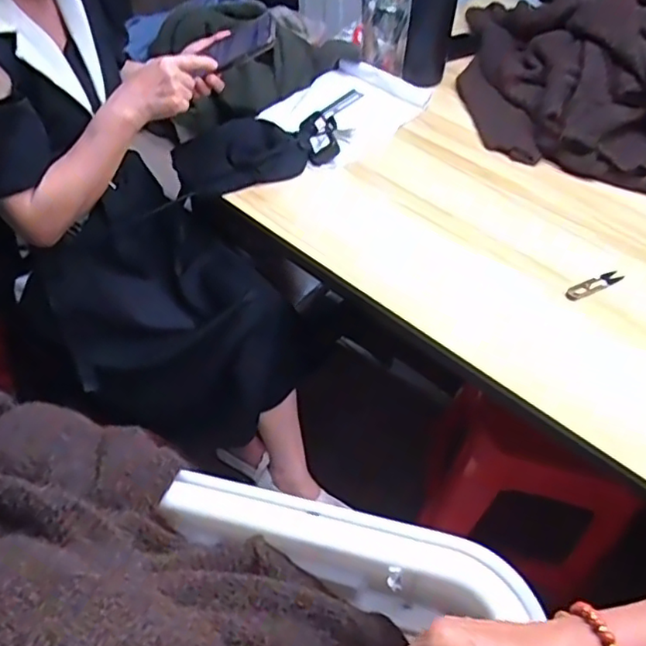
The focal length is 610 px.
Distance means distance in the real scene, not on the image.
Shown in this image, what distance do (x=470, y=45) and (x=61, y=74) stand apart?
0.79 metres

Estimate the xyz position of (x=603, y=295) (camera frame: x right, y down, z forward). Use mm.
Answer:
(395, -39, 862)

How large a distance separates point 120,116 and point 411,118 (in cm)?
59.3

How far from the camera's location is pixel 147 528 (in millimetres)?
540

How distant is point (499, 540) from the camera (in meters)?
1.07

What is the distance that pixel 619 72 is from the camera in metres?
0.97

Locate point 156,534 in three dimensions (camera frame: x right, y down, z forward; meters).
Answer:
(-0.148, 0.188, 0.543)

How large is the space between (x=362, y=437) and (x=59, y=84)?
77.8cm

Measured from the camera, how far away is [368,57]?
116.7cm

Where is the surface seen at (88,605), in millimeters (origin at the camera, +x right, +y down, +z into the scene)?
(-153, 184, 399)

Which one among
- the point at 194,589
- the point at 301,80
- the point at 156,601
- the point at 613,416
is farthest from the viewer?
the point at 301,80

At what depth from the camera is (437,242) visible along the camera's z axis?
37.18 inches

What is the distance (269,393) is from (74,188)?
1.685ft

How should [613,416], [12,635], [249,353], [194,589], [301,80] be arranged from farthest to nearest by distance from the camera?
1. [301,80]
2. [249,353]
3. [613,416]
4. [194,589]
5. [12,635]

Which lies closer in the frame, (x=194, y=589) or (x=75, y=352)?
(x=194, y=589)

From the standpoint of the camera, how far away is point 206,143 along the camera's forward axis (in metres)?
0.92

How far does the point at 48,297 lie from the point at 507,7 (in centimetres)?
110.1

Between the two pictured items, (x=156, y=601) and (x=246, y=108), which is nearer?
(x=156, y=601)

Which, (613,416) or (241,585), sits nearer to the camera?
(241,585)

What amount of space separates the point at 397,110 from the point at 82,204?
0.63 meters

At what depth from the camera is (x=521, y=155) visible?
41.03 inches

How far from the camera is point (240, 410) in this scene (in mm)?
1166

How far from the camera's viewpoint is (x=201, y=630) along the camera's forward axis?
42.1 centimetres
